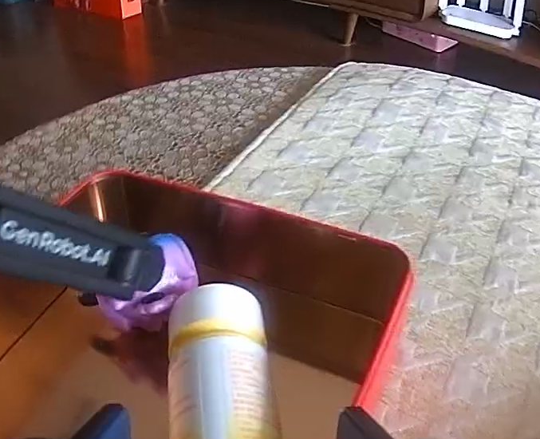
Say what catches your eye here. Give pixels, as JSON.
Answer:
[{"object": "white bottle", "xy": [227, 414]}]

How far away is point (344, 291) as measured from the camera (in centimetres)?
30.7

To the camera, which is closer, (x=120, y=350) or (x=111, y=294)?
(x=111, y=294)

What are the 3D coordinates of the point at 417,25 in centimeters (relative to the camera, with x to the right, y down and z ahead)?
(44.8, -59.4, 170.2)

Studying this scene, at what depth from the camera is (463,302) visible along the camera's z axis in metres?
0.334

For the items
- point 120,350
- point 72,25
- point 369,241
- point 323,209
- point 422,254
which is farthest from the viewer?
point 72,25

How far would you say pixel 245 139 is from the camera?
49.0 cm

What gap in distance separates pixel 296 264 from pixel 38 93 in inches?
65.66

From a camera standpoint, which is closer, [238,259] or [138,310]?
[138,310]

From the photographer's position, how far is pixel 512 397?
0.919 feet

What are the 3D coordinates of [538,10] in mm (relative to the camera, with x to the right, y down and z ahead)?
(864, -688, 1700)

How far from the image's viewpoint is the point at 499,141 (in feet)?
1.560

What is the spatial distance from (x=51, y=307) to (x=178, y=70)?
5.130ft

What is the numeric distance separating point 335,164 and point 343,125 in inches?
2.10

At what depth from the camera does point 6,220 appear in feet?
0.408

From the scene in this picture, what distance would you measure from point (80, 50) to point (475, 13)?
1335mm

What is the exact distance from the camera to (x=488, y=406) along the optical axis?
0.905 feet

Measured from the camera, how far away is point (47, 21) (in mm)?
2274
